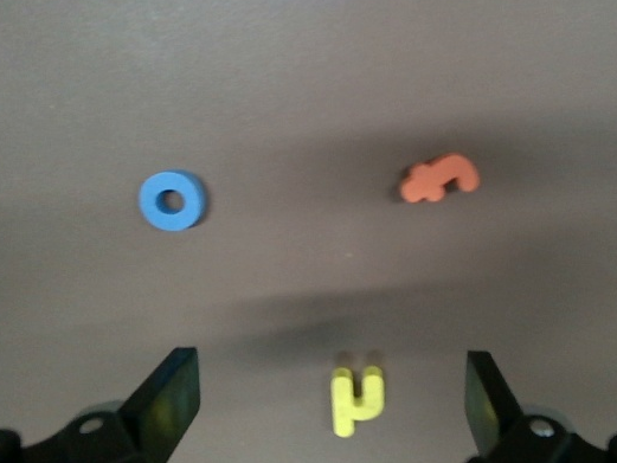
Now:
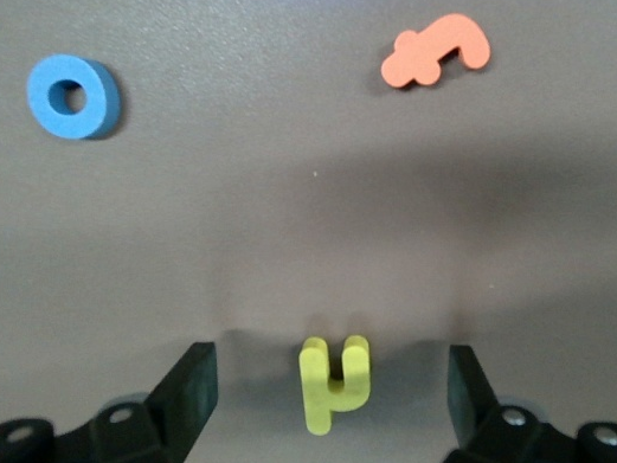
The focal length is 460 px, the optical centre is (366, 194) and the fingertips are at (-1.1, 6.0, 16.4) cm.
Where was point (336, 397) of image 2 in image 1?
[357, 410]
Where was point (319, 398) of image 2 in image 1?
[344, 411]
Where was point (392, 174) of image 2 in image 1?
[407, 257]
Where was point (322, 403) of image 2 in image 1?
[347, 414]
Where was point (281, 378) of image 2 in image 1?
[314, 397]
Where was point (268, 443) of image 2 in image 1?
[302, 444]
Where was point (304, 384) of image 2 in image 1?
[333, 401]
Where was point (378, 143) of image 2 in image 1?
[397, 237]
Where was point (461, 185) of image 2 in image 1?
[460, 265]
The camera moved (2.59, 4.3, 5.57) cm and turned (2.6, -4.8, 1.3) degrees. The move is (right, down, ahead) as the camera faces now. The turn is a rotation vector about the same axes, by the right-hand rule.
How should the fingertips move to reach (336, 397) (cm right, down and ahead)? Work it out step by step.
Match in image 1: (357, 410)
Lens distortion: small
Without the rotation = (357, 410) rotated by (-2.6, 4.8, -1.3) degrees = (401, 436)
Parallax in x = 401 − 336 = 65 px
Pixels from centre = 401 − 366 = 35 px
Depth = (focal length × move right − pixels from centre × move ahead) ÷ parallax = (460 × 2.59 − 35 × 5.57) ÷ 65 = (1191.4 − 194.95) ÷ 65 = 996.45 ÷ 65 = 15.3 cm
Right of the camera = (x − centre x) × depth ÷ focal length = (336 − 366) × 15.3 ÷ 460 = -1.0 cm
Down from the camera = (y − centre y) × depth ÷ focal length = (397 − 194) × 15.3 ÷ 460 = 6.8 cm
From the fingertips = (right, down, depth) − fingertips = (-1.0, 6.8, 15.3) − (-1.1, 6.0, 16.4) = (0.1, 0.8, -1.1) cm
Between the fingers? yes
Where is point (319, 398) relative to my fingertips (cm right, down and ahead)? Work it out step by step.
Match in image 1: (344, 411)
Lens distortion: small
Without the rotation = (344, 411) rotated by (-2.6, 4.8, -1.3) degrees = (388, 437)
Parallax in x = 388 − 319 = 69 px
Pixels from centre = 388 − 366 = 22 px
Depth = (focal length × move right − pixels from centre × move ahead) ÷ parallax = (460 × 2.59 − 22 × 5.57) ÷ 69 = (1191.4 − 122.54) ÷ 69 = 1068.86 ÷ 69 = 15.5 cm
Right of the camera = (x − centre x) × depth ÷ focal length = (319 − 366) × 15.5 ÷ 460 = -1.6 cm
Down from the camera = (y − centre y) × depth ÷ focal length = (398 − 194) × 15.5 ÷ 460 = 6.9 cm
From the fingertips = (right, down, depth) − fingertips = (-1.6, 6.9, 15.5) − (-1.1, 6.0, 16.4) = (-0.5, 0.9, -0.9) cm
Between the fingers? yes
